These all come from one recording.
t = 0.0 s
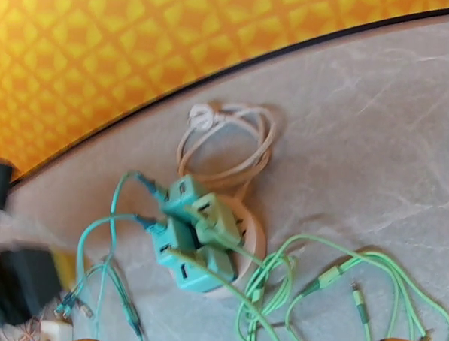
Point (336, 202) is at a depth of 29.3 cm.
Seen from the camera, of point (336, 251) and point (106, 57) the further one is point (106, 57).
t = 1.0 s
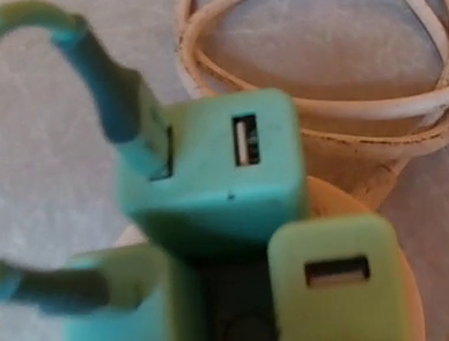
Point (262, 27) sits 19.7 cm from the camera.
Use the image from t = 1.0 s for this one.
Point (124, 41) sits 20.8 cm from the camera.
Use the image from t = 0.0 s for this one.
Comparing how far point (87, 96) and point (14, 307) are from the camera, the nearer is point (14, 307).
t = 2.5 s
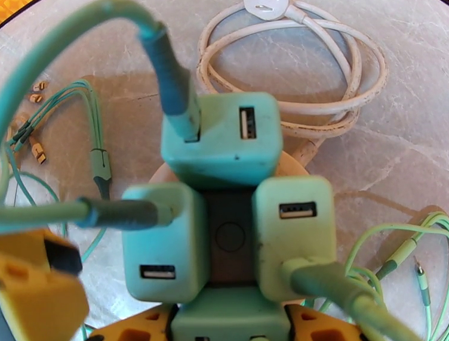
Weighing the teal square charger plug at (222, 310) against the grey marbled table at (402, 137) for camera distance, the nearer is the teal square charger plug.
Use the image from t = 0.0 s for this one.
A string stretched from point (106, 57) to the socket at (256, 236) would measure 34.1 cm.
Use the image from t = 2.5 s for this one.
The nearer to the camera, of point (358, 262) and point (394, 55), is point (358, 262).
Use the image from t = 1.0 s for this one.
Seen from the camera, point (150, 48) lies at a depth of 20.4 cm.
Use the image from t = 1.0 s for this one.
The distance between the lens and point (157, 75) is 19.8 cm.
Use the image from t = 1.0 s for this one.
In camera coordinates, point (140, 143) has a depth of 8.6 cm.
